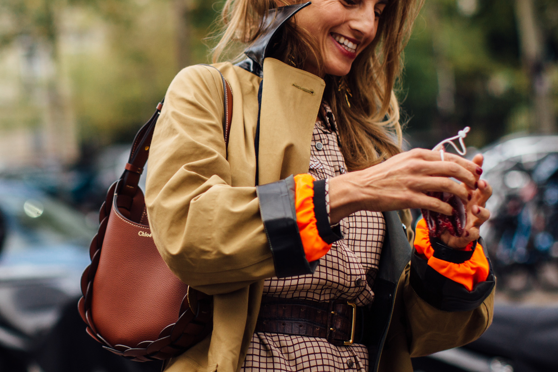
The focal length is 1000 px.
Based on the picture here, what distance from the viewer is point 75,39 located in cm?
4497

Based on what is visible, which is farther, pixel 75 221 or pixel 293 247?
pixel 75 221

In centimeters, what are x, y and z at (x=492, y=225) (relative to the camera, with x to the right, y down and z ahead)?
(257, 48, 1245)

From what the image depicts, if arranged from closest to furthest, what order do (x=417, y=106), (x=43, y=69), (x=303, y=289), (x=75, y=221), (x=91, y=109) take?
(x=303, y=289) → (x=75, y=221) → (x=417, y=106) → (x=91, y=109) → (x=43, y=69)

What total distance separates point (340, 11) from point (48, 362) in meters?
3.00

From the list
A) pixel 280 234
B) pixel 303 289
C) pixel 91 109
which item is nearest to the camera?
pixel 280 234

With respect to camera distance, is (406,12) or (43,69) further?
(43,69)

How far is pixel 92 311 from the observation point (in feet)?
6.42

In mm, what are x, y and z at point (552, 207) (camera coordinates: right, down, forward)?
(3162, 244, 12039)

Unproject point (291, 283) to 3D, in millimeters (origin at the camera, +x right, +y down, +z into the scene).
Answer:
(23, 186, 1934)

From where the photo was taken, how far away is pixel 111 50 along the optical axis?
38730 millimetres

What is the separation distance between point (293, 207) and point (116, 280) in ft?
1.53

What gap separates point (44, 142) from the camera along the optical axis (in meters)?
51.4

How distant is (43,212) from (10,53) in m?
29.6

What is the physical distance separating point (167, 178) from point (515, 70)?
30.6 m

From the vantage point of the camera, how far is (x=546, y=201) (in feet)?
39.9

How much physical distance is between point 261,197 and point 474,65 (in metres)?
31.3

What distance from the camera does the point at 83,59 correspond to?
41.7 metres

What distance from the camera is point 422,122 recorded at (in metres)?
29.6

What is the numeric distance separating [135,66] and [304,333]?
37287 mm

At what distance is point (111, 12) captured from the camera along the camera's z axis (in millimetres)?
31288

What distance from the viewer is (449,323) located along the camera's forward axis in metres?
2.07

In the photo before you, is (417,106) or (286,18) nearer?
(286,18)
